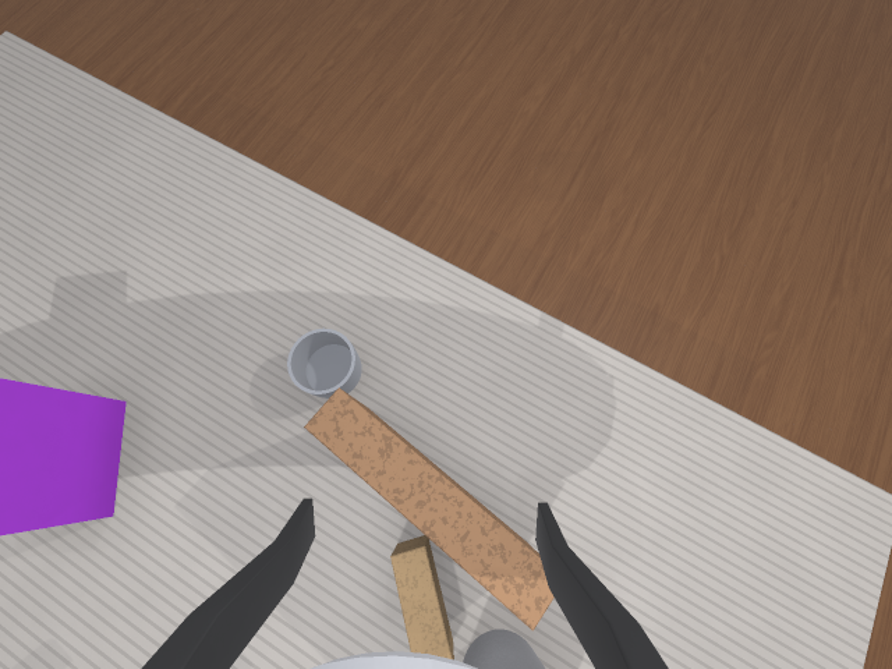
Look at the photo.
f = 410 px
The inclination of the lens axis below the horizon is 73 deg.
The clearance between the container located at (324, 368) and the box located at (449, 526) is 1.9 cm.
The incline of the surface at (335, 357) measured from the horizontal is 0 deg.
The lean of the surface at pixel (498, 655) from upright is 4 deg.
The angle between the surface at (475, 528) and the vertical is 90 deg.
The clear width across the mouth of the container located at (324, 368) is 4.8 cm.
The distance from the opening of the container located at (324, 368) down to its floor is 3.3 cm.
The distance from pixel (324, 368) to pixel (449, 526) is 18.5 cm.
